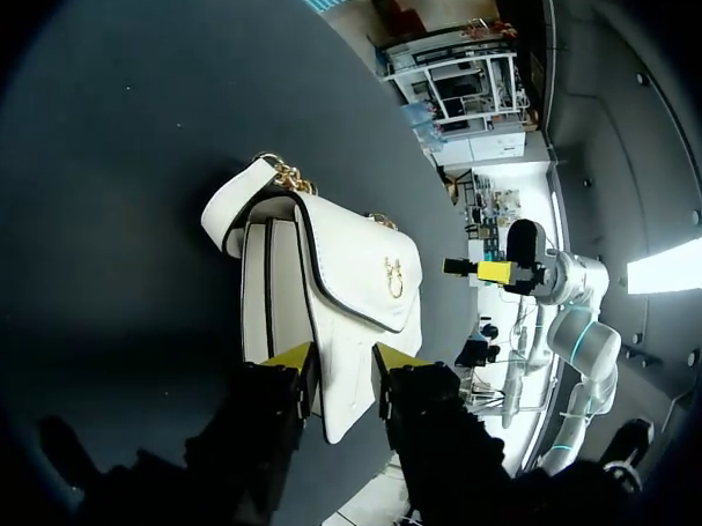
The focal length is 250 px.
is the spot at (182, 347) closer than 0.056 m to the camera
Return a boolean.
false
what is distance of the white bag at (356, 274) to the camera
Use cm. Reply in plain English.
The depth of the white bag at (356, 274) is 14 cm.
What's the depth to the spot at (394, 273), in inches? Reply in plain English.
The spot at (394, 273) appears at a camera distance of 7 in.
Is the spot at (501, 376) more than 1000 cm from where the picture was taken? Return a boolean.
false
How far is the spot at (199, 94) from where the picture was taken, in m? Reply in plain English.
The estimated depth of the spot at (199, 94) from the camera is 0.11 m.
